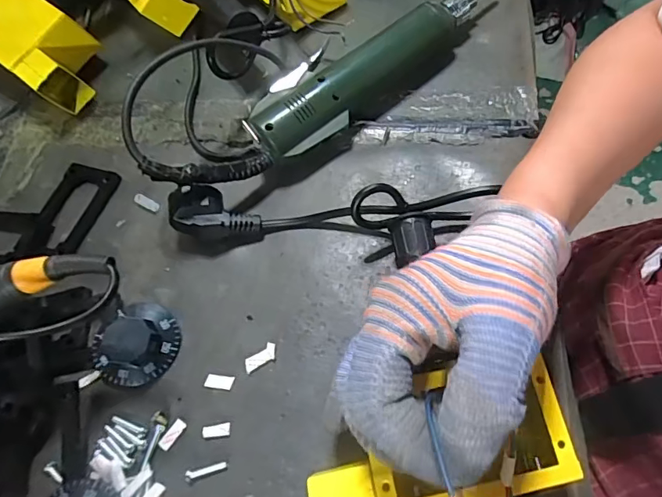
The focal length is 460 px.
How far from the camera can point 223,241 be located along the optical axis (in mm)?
339

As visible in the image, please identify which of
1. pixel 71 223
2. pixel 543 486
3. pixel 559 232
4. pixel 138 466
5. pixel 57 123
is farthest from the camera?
pixel 57 123

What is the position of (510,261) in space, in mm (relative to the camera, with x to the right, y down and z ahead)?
(73, 5, 179)

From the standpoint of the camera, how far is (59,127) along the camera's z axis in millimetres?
411

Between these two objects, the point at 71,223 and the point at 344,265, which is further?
the point at 71,223

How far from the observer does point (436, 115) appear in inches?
13.89

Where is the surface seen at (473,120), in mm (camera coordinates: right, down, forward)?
(114, -102, 344)

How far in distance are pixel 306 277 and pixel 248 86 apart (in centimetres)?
18.3

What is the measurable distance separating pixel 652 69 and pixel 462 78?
0.466ft

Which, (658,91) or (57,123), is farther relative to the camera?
(57,123)

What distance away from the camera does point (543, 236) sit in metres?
0.192

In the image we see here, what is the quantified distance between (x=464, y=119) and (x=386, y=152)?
68 millimetres

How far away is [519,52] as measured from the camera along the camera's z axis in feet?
1.213

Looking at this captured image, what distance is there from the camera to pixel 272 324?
0.312m

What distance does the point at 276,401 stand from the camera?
29.2cm

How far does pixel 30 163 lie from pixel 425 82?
0.326 m

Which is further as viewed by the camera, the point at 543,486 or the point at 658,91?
the point at 658,91

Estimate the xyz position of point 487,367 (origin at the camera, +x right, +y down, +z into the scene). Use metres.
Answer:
(0.055, 0.040, 0.157)

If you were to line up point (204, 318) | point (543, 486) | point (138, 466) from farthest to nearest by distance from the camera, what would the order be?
point (204, 318), point (138, 466), point (543, 486)

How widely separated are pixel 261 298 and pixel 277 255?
3.1 centimetres

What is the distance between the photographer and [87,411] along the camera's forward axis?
311 mm

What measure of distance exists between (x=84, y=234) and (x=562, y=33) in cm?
140.4

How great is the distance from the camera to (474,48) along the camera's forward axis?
37.3 cm
